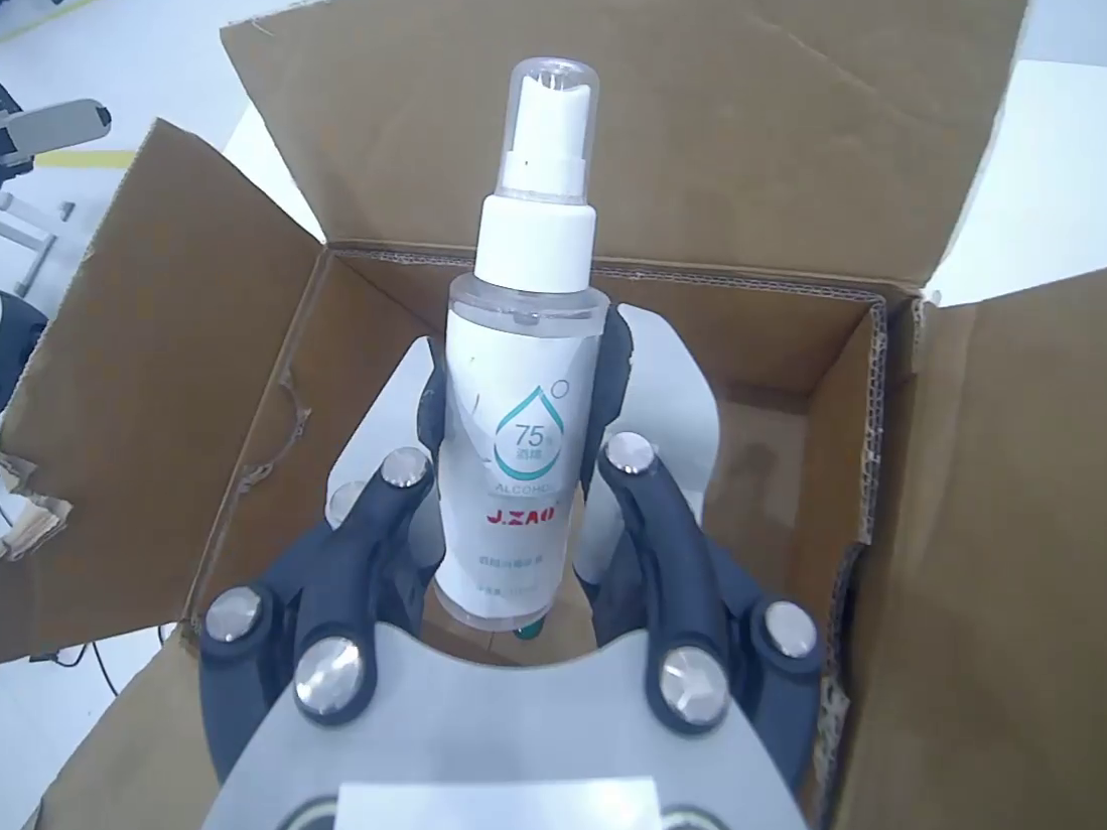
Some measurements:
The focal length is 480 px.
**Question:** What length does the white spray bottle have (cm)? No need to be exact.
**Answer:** 14 cm.

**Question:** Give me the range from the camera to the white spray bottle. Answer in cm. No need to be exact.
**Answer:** 11 cm.

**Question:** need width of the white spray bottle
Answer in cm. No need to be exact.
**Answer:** 4 cm.

